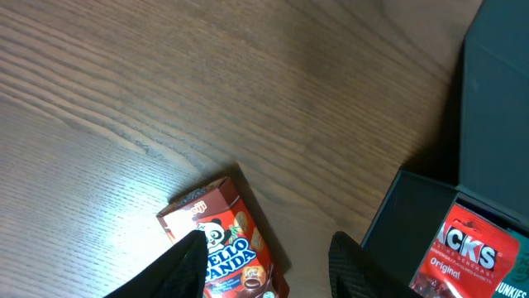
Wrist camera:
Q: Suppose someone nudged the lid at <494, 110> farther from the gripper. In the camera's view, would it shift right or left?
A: Right.
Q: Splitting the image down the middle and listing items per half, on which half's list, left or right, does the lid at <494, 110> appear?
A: Right.
